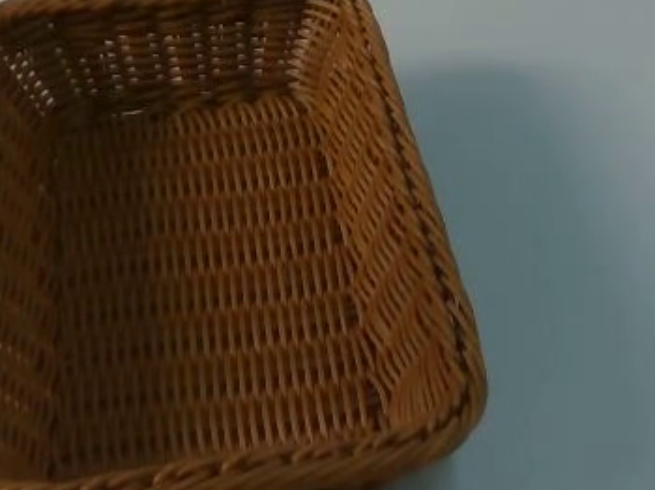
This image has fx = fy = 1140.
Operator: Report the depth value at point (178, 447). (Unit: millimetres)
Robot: 460
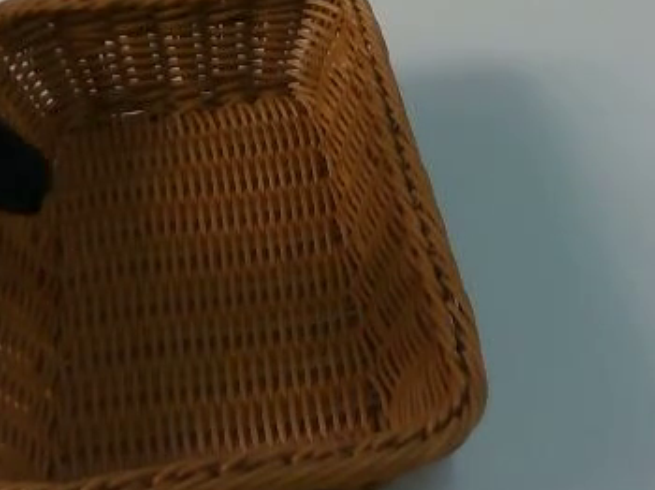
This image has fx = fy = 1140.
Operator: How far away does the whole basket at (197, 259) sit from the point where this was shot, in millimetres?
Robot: 533
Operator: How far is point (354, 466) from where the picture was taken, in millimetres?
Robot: 393
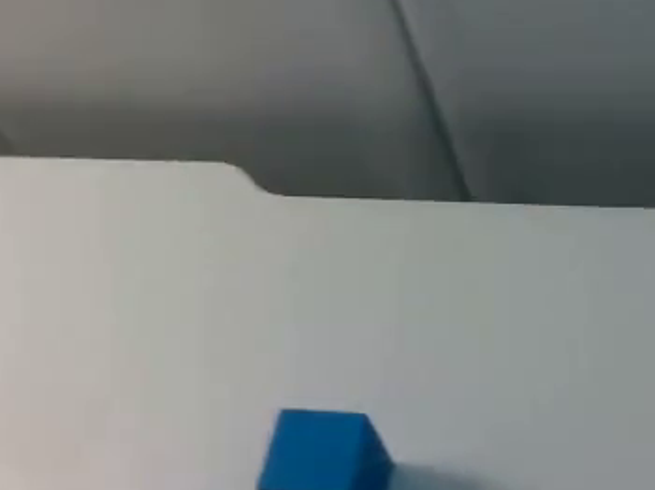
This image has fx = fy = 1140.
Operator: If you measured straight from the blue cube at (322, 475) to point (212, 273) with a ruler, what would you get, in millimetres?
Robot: 232
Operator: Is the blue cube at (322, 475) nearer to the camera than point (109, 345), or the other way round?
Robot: blue cube at (322, 475)
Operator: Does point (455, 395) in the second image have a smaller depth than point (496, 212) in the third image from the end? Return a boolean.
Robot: True
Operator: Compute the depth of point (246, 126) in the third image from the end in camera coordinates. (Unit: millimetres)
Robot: 598
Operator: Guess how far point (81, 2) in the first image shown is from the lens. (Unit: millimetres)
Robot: 567
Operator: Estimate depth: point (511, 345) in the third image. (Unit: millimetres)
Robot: 646
